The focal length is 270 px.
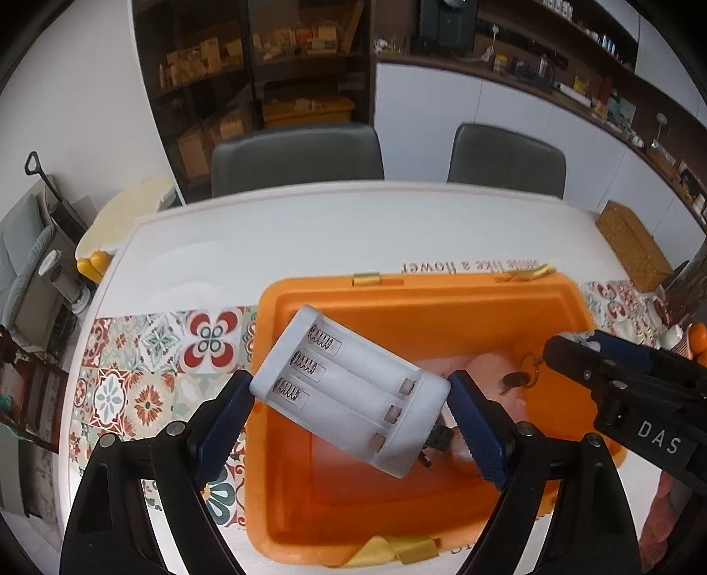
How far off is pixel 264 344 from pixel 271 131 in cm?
52.5

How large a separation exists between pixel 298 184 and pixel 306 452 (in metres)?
0.508

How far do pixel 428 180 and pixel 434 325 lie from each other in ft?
3.122

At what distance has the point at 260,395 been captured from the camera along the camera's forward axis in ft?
0.346

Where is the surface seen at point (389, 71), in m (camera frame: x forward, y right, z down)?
(0.641, 0.129, -0.744)

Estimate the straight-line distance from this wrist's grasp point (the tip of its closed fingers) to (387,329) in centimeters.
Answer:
11.1

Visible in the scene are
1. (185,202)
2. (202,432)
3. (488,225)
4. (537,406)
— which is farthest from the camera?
(185,202)

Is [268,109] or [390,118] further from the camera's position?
[268,109]

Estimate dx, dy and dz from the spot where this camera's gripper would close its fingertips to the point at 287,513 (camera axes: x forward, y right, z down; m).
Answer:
(0.000, -0.040, 0.101)

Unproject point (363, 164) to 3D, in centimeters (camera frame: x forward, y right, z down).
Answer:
(52.5, 2.8, -28.8)

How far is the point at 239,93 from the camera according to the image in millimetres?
831

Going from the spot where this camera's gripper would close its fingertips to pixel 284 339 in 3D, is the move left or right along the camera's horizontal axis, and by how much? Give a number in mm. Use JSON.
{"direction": "left", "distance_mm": 28}

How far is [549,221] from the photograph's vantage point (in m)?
0.499

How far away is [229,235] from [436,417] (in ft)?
1.526

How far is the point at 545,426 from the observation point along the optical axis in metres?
0.222

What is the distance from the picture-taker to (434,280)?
20.4cm

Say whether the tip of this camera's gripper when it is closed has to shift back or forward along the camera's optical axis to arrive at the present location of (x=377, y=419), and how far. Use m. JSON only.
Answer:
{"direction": "back", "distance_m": 0.022}

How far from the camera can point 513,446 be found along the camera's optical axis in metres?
0.064

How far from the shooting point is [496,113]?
75.3 cm

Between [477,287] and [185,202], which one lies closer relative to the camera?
[477,287]

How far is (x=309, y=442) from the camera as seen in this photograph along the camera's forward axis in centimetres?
24.7

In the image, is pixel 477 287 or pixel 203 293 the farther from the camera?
pixel 203 293

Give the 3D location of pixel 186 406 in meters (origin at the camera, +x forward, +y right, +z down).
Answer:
(0.278, -0.206, 0.132)

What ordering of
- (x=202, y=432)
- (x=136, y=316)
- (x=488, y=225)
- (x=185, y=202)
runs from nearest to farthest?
(x=202, y=432), (x=136, y=316), (x=488, y=225), (x=185, y=202)

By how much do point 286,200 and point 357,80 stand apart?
3.702ft

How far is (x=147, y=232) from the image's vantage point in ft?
1.555

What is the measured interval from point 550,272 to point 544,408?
0.512 ft
